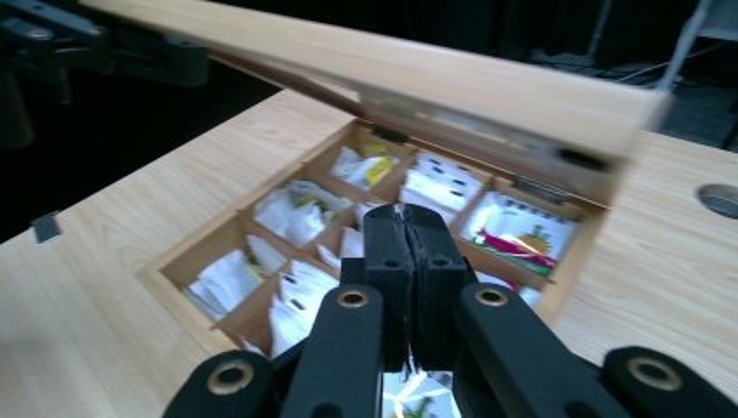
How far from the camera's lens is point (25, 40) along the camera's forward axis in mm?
161

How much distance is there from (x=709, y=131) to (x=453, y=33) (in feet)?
3.554

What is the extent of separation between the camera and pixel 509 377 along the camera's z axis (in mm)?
52

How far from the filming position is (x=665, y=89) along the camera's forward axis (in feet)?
5.371

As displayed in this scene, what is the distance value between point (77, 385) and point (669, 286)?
45.2 centimetres

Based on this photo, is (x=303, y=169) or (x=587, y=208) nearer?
(x=587, y=208)

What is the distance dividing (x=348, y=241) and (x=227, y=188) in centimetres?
21.6

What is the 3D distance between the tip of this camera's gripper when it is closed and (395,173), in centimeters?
20.1

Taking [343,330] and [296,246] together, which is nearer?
[343,330]

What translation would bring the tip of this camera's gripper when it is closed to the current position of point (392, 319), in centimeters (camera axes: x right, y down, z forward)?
(-0.4, 1.7, -3.3)

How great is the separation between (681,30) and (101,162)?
2.346 metres

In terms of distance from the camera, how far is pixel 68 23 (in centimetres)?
16.8

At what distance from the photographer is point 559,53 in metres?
2.056

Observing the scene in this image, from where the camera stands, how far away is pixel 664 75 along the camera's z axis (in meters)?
1.635

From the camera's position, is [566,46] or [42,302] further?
[566,46]

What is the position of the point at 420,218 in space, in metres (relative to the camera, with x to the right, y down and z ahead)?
(0.015, 0.003, 0.107)

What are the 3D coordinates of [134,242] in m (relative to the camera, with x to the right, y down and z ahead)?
(-0.233, 0.034, 0.376)

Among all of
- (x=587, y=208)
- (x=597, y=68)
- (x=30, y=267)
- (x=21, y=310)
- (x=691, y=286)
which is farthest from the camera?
(x=597, y=68)

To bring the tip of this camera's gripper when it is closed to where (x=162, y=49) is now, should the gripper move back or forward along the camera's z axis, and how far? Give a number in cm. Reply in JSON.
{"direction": "forward", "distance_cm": 6.8}

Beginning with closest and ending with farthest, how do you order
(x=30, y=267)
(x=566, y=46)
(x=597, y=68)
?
(x=30, y=267) → (x=597, y=68) → (x=566, y=46)

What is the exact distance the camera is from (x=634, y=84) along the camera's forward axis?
1.727 m

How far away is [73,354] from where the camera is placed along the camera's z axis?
295 mm

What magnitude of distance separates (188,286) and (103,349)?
100 millimetres

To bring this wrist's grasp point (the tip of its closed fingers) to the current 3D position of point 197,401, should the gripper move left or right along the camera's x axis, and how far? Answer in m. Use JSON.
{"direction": "left", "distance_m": 0.032}

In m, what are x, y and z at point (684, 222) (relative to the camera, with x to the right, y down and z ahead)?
(0.281, 0.012, 0.333)

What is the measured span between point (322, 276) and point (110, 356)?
0.194 metres

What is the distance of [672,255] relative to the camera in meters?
0.310
